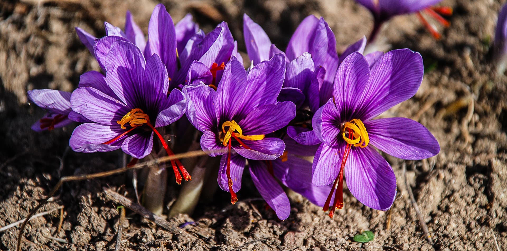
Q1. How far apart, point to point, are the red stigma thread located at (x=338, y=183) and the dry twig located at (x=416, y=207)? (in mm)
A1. 70 mm

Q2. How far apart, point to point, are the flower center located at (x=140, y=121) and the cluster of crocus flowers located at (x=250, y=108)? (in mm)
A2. 48 mm

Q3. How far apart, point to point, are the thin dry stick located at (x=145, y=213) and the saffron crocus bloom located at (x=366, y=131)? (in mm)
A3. 116 mm

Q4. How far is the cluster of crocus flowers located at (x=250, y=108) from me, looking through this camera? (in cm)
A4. 22.6 cm

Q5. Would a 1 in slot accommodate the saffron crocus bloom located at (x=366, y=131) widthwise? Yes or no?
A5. no

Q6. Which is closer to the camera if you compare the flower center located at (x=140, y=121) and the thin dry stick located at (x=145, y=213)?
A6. the flower center

